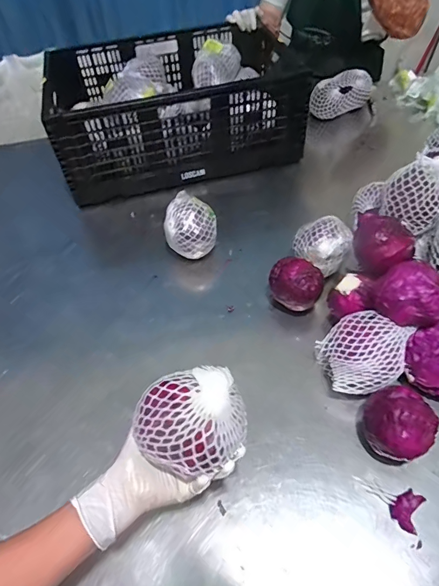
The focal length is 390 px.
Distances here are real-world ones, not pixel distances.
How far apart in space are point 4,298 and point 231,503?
0.584m

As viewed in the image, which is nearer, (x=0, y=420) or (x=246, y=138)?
(x=0, y=420)

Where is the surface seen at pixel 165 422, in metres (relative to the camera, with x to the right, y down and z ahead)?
(-0.053, 0.128, 0.388)

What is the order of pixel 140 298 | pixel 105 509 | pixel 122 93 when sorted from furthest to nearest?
pixel 122 93, pixel 140 298, pixel 105 509

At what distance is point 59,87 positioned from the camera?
975 millimetres

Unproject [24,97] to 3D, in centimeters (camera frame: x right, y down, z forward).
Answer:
(-80.6, -80.6, 162.0)

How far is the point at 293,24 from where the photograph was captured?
4.173 ft

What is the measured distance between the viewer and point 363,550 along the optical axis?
484 millimetres

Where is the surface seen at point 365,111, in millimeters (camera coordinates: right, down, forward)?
(424, -525, 1134)

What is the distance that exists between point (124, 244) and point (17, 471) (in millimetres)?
492

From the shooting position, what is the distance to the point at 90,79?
1026mm

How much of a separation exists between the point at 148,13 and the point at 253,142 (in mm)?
1084

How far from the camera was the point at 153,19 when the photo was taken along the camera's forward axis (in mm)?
1612

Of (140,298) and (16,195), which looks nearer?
(140,298)

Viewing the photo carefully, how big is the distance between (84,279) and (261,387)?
0.442m

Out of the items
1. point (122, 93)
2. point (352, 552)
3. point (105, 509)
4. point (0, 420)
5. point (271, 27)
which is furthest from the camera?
point (271, 27)

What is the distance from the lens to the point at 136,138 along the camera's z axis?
870 millimetres

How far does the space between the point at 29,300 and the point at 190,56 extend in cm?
77.7

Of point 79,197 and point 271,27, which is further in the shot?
point 271,27

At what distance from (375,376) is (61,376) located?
0.508 meters

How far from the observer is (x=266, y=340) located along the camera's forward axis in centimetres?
69.6

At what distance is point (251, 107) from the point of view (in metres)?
0.886

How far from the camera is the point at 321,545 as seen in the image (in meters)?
0.493
